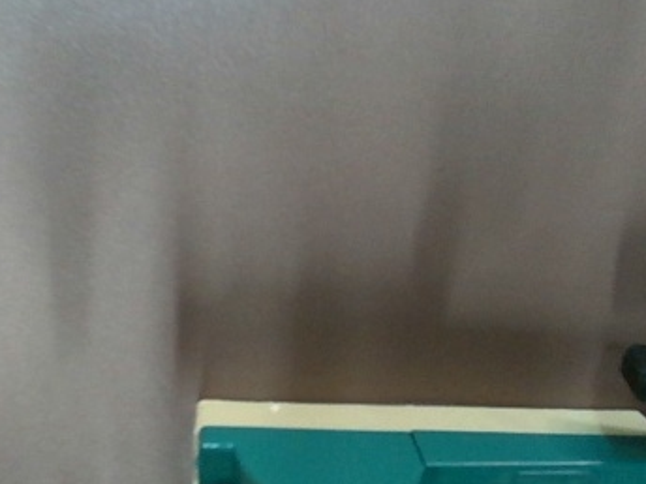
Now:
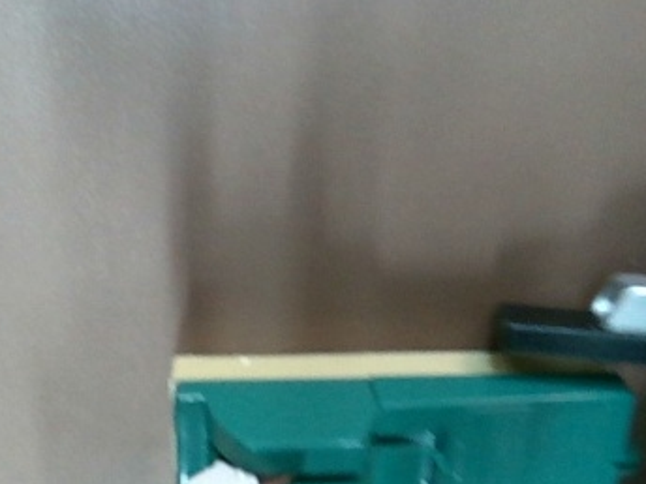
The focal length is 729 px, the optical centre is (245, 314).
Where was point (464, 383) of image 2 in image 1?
[521, 442]
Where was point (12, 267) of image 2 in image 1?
[30, 292]
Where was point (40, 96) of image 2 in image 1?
[72, 111]
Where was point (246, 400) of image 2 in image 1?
[278, 449]
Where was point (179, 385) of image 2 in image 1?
[202, 431]
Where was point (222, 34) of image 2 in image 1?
[270, 55]
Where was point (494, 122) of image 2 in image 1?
[556, 162]
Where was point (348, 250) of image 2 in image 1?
[392, 291]
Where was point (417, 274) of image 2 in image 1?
[465, 320]
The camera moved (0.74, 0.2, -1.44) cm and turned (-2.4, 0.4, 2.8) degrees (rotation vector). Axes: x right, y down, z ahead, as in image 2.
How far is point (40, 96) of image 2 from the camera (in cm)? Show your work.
In image 1: (72, 111)
Lens distortion: small
With the camera's turn undone = (72, 111) rotated by (2.4, -0.4, -2.8) degrees = (54, 86)
Parallax in x = 54 - 40 = 14 px
Pixels from centre = 54 - 245 = -191 px
Depth = (focal length * move right - pixels from centre * move ahead) / parallax = (729 * 0.74 - (-191) * (-1.44)) / 14 = (539.46 - 275.04) / 14 = 264.42 / 14 = 18.9 cm
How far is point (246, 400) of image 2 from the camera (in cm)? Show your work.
In image 1: (278, 449)
Lens distortion: small
With the camera's turn undone = (278, 449) rotated by (2.4, -0.4, -2.8) degrees = (278, 416)
Parallax in x = 278 - 246 = 32 px
Pixels from centre = 278 - 245 = 33 px
Depth = (focal length * move right - pixels from centre * move ahead) / parallax = (729 * 0.74 - 33 * (-1.44)) / 32 = (539.46 - (-47.52)) / 32 = 586.98 / 32 = 18.3 cm
